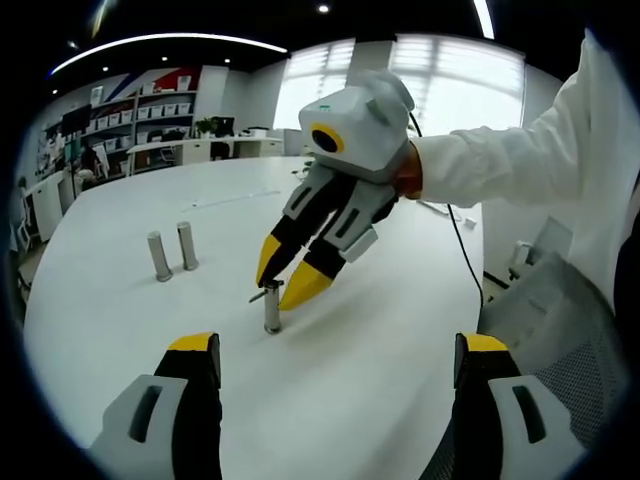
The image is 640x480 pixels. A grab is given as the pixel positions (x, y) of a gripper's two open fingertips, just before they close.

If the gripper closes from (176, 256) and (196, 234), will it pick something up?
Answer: Yes

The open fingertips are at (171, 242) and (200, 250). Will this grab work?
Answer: Yes

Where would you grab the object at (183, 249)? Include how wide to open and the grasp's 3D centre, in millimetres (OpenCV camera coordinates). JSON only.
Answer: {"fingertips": [[173, 248], [200, 242]], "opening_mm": 41, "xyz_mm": [-198, 2, 235]}

